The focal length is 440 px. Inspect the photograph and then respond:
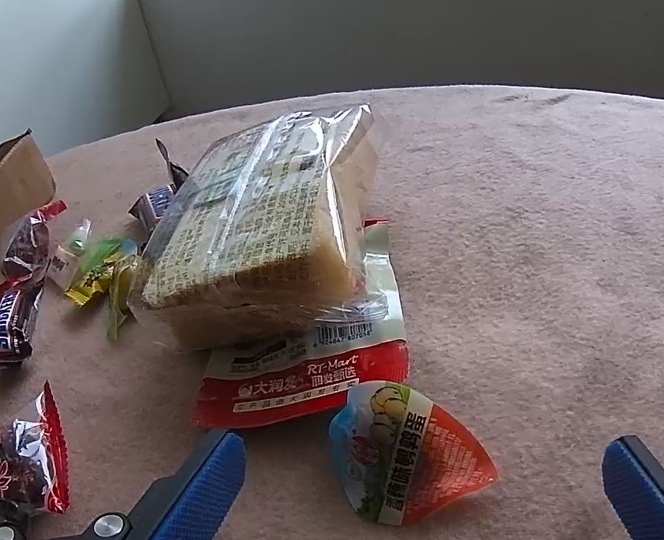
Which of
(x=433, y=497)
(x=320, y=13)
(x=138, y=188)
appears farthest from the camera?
(x=320, y=13)

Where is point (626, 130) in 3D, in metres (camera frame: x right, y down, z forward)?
(0.189, -0.099, 0.231)

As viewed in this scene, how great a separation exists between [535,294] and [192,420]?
139mm

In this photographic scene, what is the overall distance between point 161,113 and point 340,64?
389 mm

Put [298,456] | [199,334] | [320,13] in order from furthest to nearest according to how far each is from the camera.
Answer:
[320,13] → [199,334] → [298,456]

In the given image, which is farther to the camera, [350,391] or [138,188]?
[138,188]

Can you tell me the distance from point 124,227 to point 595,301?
267 mm

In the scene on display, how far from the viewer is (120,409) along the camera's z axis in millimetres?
159

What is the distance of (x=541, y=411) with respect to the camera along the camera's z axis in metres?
0.12

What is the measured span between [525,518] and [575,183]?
0.561 feet

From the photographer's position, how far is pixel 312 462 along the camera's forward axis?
12.7 cm

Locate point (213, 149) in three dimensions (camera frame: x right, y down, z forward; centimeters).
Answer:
(-6.0, -5.9, 20.5)

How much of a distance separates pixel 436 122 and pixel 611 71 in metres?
0.60

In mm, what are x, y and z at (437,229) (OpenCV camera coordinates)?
(47, -19, 194)

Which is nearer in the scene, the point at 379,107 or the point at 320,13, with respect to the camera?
the point at 379,107

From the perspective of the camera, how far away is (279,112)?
0.33m

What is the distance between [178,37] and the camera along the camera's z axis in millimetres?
735

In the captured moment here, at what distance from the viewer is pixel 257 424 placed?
0.13 m

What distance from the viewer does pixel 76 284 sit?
216 millimetres

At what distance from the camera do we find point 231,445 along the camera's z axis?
0.10 m

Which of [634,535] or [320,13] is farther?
[320,13]

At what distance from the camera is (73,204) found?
310 mm

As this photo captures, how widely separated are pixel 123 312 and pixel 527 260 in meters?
0.18
